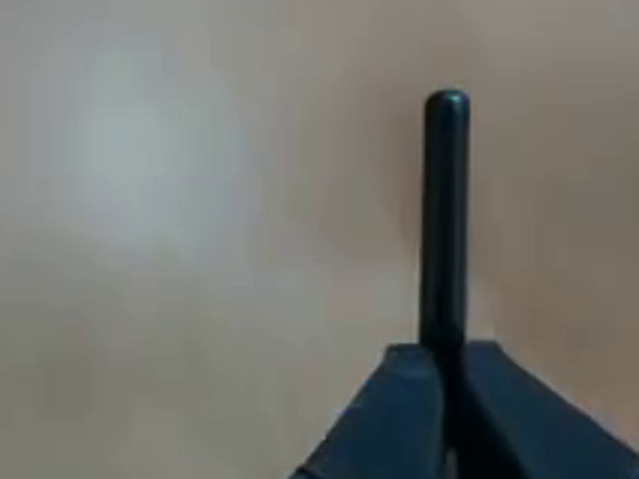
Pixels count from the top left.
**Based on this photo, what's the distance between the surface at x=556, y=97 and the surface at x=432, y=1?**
2.1 centimetres

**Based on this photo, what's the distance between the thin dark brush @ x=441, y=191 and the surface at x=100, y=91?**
5.0 centimetres

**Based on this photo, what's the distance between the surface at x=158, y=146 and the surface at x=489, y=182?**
4.5 centimetres

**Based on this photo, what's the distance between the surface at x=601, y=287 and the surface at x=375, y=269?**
3.1 centimetres

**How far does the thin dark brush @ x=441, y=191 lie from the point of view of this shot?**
11.1 centimetres

